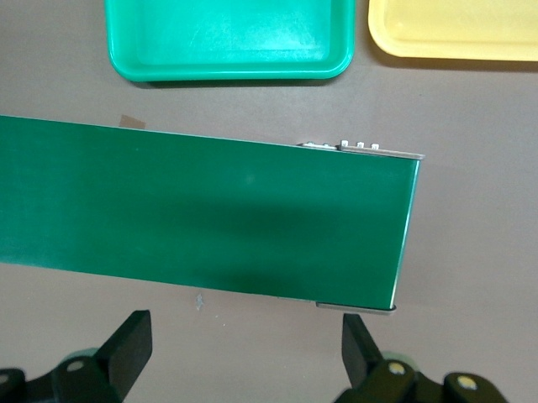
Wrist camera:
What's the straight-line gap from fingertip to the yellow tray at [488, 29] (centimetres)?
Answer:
The straight-line distance between the gripper tips and the yellow tray at [488, 29] is 37.7 centimetres.
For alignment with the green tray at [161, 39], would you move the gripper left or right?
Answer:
Compared with the jaws, the green tray at [161, 39] is off to the left.
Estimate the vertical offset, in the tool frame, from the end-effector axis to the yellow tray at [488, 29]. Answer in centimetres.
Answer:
The gripper's vertical error to the yellow tray at [488, 29], expressed in its own frame, is 21.8 centimetres up.
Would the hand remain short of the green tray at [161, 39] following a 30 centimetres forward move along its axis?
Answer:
Nope.
